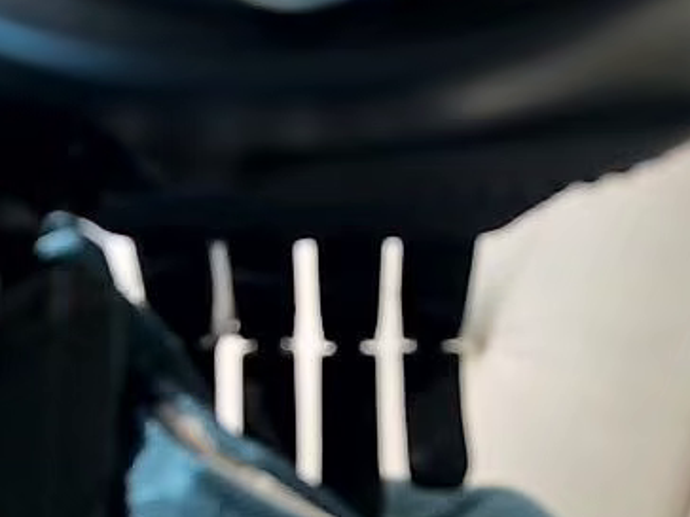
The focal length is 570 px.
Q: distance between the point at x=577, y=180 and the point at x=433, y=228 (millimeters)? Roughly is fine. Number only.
20
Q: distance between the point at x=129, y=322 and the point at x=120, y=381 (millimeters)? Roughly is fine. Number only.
8
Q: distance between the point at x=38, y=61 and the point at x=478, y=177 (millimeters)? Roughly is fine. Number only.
44
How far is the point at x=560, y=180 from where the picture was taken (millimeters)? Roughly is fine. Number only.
67
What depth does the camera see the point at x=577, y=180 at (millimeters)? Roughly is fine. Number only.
67
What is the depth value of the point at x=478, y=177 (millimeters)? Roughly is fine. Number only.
66
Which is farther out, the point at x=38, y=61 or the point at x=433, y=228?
point at x=433, y=228
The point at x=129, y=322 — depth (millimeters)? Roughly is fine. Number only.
72
